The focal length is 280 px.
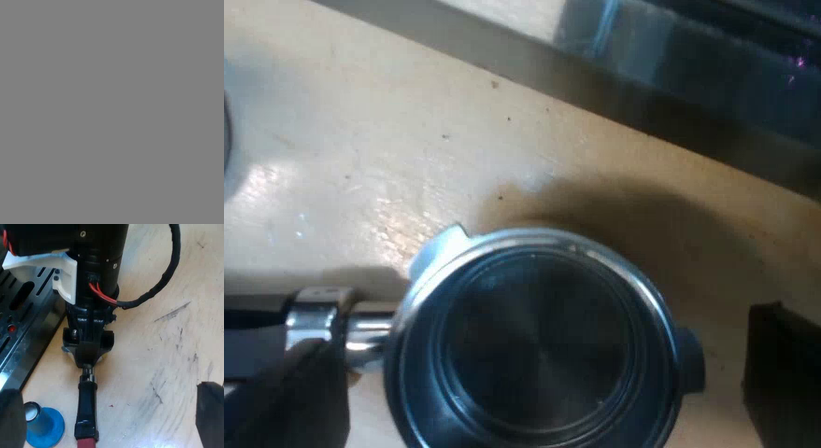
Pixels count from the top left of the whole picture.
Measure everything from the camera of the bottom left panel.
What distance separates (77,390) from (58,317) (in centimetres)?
11.4

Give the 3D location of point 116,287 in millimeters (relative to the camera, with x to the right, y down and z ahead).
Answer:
(4, -50, 296)

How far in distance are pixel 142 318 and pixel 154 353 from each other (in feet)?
0.205

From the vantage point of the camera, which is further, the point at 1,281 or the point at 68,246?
the point at 1,281

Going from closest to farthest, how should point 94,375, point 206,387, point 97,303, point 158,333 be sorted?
point 206,387
point 97,303
point 94,375
point 158,333

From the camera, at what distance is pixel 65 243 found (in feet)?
0.759

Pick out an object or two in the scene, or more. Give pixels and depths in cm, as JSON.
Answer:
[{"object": "blue tamper", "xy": [44, 427], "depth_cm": 31.8}]

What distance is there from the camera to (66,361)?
40.4cm

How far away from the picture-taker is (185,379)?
37.8 centimetres

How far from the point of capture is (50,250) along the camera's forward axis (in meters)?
0.229

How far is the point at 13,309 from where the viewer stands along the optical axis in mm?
397

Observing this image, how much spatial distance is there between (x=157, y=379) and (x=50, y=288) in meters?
0.198

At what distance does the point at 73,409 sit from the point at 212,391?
0.932 ft

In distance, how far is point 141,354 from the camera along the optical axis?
0.402 meters

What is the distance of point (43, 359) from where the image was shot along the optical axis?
408mm

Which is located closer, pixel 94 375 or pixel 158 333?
pixel 94 375

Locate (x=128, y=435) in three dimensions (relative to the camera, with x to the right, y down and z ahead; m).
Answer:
(0.020, 0.121, 0.344)

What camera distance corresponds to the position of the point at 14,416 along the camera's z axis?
0.103 metres
